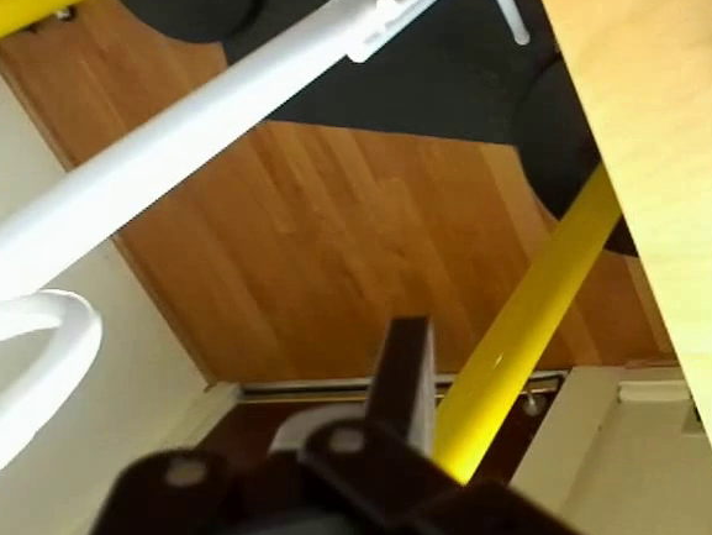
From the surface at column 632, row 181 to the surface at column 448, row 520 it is 38 cm.
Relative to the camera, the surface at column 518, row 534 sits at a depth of 9 cm.
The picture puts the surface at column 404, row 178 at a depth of 159 cm.
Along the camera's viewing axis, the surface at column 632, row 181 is 44 cm out.
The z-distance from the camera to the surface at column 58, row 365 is 36 cm.
